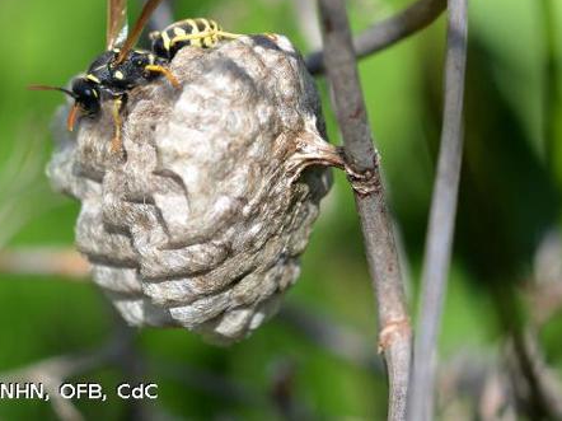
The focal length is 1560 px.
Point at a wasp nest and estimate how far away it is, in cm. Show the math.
Position in the image: (204, 187)
Opposite edges: (132, 324), (282, 37)
Size in pixels = sqrt((282 - 132)**2 + (324 - 37)**2) = 324 px
Actual size ~ 2.6 cm
Distance from the camera = focal length * actual size / size in pixels = 1560 * 2.6 / 324 = 12.5 cm
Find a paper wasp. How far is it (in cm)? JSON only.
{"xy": [125, 42], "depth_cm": 13.7}
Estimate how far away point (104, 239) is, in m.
0.13
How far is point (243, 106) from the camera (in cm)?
12.4
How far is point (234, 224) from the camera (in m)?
0.12
